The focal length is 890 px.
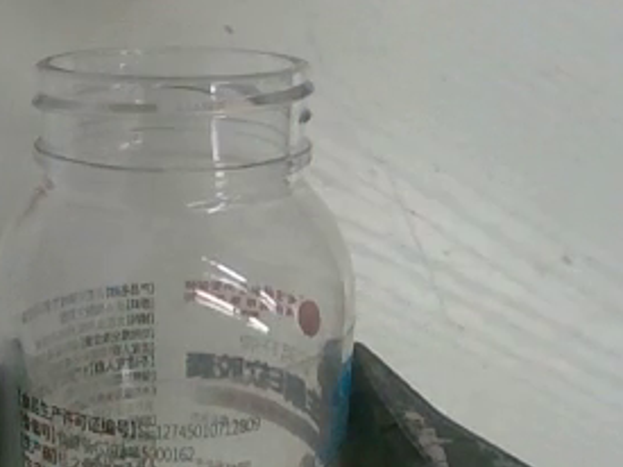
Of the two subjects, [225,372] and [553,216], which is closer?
[225,372]

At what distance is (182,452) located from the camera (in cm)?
10.4

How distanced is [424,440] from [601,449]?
15.8 cm

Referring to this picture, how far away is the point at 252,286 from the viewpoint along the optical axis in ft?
0.35

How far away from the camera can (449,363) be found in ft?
0.77

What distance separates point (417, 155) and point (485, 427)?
0.237 feet

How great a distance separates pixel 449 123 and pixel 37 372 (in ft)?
0.51

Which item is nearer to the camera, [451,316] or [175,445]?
[175,445]

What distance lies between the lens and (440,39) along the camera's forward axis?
24.0 cm

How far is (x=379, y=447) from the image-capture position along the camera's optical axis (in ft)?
0.36

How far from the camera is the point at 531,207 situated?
9.54 inches

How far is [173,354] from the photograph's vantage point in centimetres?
10.3

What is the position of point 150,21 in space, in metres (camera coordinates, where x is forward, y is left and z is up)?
(0.223, 0.041, 0.054)

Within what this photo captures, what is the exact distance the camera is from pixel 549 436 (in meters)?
0.24

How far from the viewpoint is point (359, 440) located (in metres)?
0.12

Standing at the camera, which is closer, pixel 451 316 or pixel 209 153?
pixel 209 153

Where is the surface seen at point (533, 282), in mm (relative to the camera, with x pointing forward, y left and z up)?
(241, -57, -13)

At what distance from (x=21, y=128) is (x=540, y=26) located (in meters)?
0.14

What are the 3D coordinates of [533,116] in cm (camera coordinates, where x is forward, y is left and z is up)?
(24.4, -5.8, 3.1)

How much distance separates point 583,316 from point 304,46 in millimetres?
102

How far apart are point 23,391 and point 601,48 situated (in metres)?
0.20
